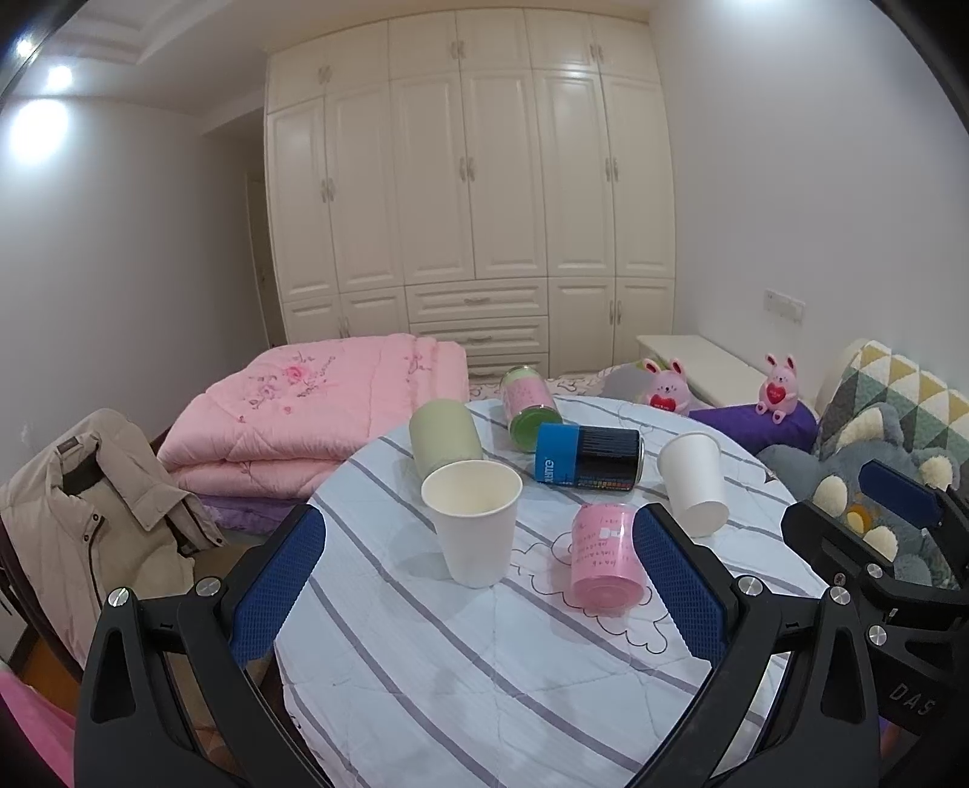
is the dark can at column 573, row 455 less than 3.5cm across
no
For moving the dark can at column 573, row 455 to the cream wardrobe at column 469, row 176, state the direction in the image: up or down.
up
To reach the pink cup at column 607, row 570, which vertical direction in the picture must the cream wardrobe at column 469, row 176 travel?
down
